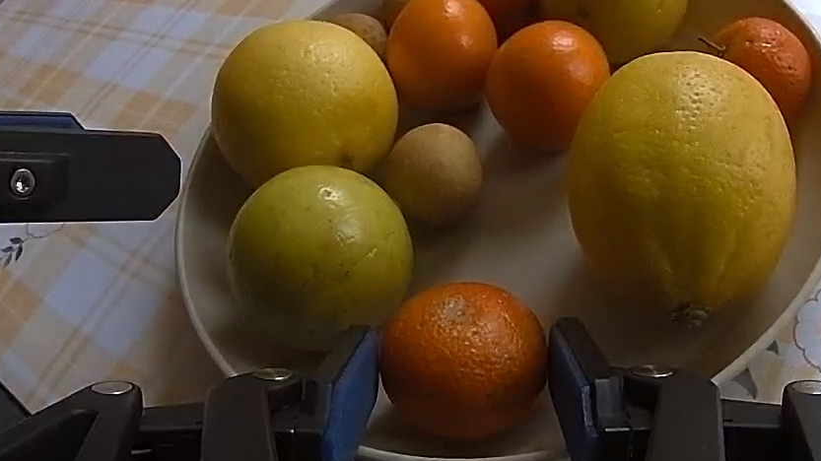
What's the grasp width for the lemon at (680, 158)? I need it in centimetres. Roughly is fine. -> Somewhere near 5 centimetres.
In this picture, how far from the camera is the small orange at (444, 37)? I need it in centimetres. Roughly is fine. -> 22 centimetres or so.
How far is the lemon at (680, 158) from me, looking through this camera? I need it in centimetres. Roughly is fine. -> Looks like 14 centimetres.
